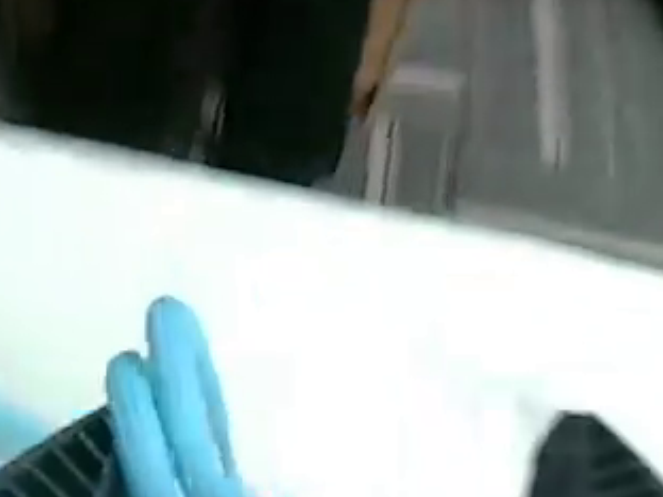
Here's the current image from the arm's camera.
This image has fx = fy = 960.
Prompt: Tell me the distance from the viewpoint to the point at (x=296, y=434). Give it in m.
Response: ~0.316 m

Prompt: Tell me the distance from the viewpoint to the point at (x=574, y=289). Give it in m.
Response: ~0.378 m

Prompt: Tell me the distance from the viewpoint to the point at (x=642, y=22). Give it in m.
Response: ~1.679 m

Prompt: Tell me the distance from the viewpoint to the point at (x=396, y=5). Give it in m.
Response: ~1.169 m

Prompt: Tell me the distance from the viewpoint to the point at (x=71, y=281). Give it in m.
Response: ~0.335 m

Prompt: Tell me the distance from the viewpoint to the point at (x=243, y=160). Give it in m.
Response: ~1.153 m

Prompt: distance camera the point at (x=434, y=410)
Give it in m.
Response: ~0.332 m

